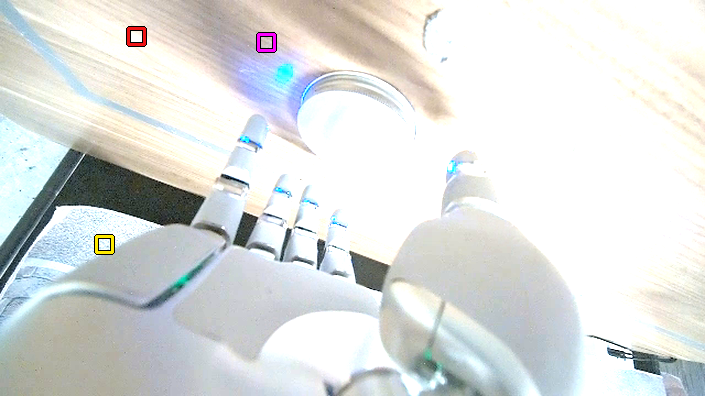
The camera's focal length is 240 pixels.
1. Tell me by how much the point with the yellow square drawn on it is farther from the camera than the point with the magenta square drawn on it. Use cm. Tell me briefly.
Around 24.5 centimeters deeper.
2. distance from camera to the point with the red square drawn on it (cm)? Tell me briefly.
16.0 centimeters, roughly.
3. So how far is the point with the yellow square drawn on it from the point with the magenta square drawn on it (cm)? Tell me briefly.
About 44.0 centimeters, straight-line.
